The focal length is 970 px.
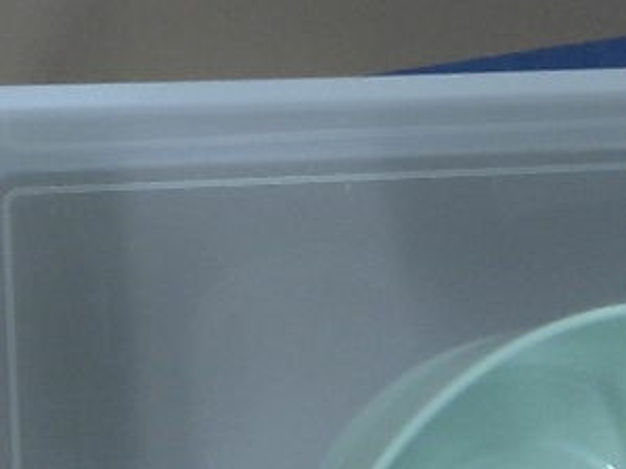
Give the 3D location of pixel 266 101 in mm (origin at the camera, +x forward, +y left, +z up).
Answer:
(183, 9, 25)

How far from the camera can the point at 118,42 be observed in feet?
0.886

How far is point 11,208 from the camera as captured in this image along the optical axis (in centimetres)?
26.5

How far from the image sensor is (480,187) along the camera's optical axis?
28.9cm

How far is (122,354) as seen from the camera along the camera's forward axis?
0.271 metres

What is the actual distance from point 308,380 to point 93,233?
73 millimetres

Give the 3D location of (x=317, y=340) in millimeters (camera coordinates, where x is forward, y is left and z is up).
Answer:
(281, -1, -30)

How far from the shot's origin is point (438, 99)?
192 mm

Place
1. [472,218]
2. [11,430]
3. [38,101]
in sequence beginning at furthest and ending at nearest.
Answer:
[472,218]
[11,430]
[38,101]

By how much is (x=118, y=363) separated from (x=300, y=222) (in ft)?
0.212

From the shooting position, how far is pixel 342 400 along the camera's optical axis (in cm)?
28.2

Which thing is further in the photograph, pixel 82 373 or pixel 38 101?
pixel 82 373

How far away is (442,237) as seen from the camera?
0.287 m

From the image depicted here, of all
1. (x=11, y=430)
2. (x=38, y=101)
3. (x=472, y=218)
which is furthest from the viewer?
(x=472, y=218)

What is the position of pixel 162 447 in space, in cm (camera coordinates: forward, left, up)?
(27.3, 4.2, -5.9)

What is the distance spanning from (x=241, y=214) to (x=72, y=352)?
6.1cm

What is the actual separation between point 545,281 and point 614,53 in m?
0.071

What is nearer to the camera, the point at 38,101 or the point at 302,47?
the point at 38,101

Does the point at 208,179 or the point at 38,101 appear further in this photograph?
the point at 208,179

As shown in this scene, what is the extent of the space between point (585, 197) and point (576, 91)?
10.9cm

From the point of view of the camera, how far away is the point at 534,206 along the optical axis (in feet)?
0.959

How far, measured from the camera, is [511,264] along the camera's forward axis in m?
0.291

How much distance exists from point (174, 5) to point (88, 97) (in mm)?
105
